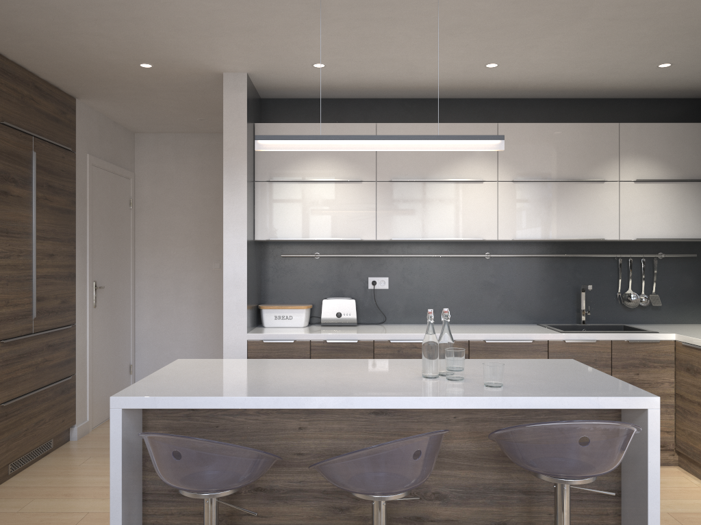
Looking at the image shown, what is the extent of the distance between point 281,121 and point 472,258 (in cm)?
172

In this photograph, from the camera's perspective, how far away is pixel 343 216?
4.11 m

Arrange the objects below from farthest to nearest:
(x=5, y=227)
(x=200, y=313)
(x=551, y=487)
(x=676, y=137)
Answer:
(x=200, y=313)
(x=676, y=137)
(x=5, y=227)
(x=551, y=487)

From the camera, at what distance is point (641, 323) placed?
4428 millimetres

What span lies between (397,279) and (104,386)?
2554 mm

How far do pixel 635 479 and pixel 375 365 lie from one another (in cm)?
108

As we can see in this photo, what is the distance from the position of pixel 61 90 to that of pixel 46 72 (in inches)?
15.8

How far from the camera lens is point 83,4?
2.82 metres

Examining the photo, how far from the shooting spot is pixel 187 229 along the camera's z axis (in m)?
5.63

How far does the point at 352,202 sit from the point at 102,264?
2205mm

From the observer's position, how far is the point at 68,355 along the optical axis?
430cm

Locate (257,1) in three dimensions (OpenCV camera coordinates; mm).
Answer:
(-426, -1200, 2789)

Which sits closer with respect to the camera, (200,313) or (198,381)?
(198,381)

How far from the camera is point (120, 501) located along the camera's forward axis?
79.9 inches

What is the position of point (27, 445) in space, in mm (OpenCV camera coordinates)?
(-2002, 1136, 3766)

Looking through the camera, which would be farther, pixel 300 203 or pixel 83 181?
pixel 83 181

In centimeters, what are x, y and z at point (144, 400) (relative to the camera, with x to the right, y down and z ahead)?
(-69, 46, 203)

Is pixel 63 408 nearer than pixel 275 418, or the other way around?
pixel 275 418

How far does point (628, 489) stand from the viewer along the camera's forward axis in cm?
217

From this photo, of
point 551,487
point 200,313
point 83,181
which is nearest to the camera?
point 551,487

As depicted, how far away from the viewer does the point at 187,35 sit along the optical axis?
3201 mm

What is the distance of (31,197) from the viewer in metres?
3.81

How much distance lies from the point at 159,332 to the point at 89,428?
1194 mm
